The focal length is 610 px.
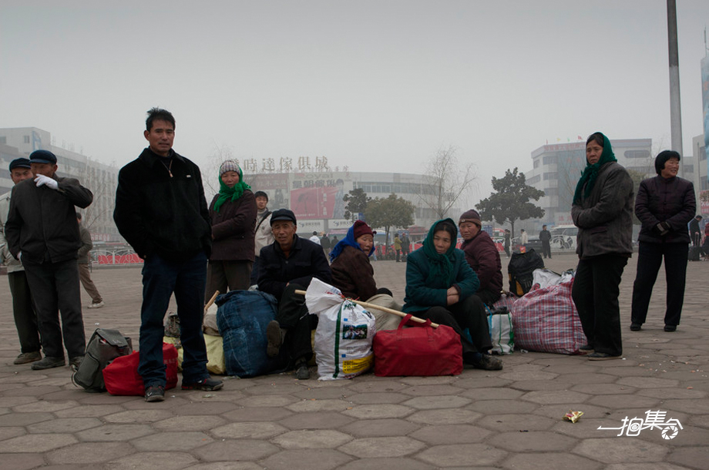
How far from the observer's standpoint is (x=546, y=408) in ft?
11.0

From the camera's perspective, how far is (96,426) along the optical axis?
323 cm

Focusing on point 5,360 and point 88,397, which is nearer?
point 88,397

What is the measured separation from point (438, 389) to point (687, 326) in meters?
3.78

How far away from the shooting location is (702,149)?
69.6 metres

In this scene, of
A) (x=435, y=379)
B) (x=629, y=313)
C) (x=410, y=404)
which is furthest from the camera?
(x=629, y=313)

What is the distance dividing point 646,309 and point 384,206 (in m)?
47.1

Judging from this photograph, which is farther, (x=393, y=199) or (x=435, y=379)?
(x=393, y=199)

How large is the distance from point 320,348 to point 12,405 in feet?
6.54

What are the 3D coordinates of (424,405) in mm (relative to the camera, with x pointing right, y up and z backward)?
(403, -987, -3518)

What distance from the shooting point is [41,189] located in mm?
4996

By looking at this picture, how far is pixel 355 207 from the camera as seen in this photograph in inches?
2018

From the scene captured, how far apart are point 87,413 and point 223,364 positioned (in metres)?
1.25

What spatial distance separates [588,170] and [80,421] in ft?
13.4

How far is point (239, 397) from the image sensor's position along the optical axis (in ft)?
12.7

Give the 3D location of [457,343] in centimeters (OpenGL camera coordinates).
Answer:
(74, -78, -440)

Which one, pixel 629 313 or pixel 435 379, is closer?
pixel 435 379

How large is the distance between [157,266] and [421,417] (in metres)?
1.87

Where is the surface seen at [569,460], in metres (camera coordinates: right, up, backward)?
(0.89, -0.94, -2.53)

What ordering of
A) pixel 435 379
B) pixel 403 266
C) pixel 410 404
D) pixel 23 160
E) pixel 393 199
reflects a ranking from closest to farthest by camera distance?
pixel 410 404 → pixel 435 379 → pixel 23 160 → pixel 403 266 → pixel 393 199

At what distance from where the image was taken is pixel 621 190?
15.3 ft

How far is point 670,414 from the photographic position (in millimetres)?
3137

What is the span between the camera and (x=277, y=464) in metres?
2.56
